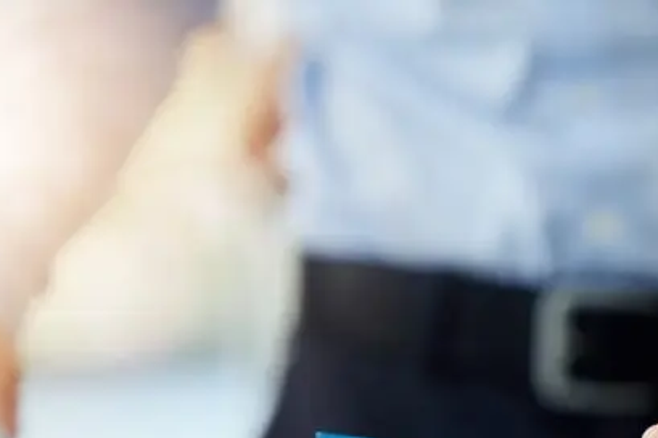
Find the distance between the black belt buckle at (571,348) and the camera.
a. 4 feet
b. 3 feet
a
